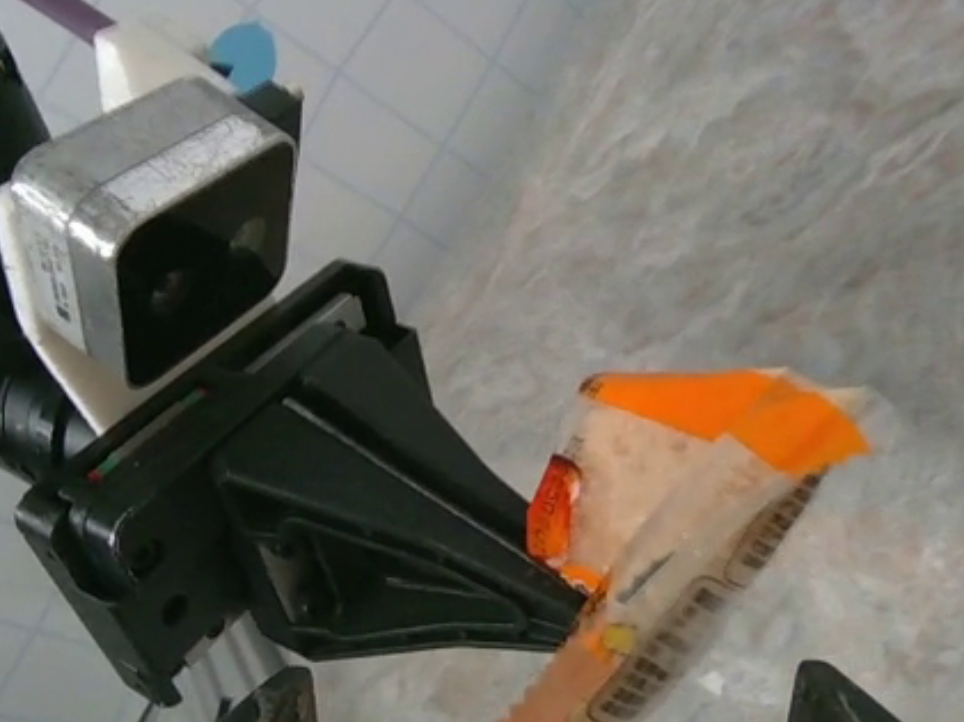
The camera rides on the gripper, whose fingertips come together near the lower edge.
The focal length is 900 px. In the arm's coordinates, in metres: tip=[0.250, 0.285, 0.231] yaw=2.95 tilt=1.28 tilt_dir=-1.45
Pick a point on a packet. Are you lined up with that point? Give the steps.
Packet: pixel (688, 503)
Spot straight below the gripper: below the picture
Gap right in the picture ≈ 0.005 m
Gap up in the picture ≈ 0.034 m
Picture right, in the arm's axes = (cos(yaw), sin(yaw)) = (cos(2.95), sin(2.95)) = (-0.982, 0.190)
Picture up, in the arm's axes = (-sin(yaw), cos(yaw)) = (-0.190, -0.982)
Move = gap right × picture right + gap up × picture up = 0.005 × (-0.982, 0.190) + 0.034 × (-0.190, -0.982) = (-0.011, -0.032) m
Target = tip + move = (0.250, 0.285) + (-0.011, -0.032) = (0.239, 0.253) m
Length of the move = √((-0.011)² + (-0.032)²) = 0.034 m
Lined up (within 0.02 m)? 0.034 ≥ 0.02, so no
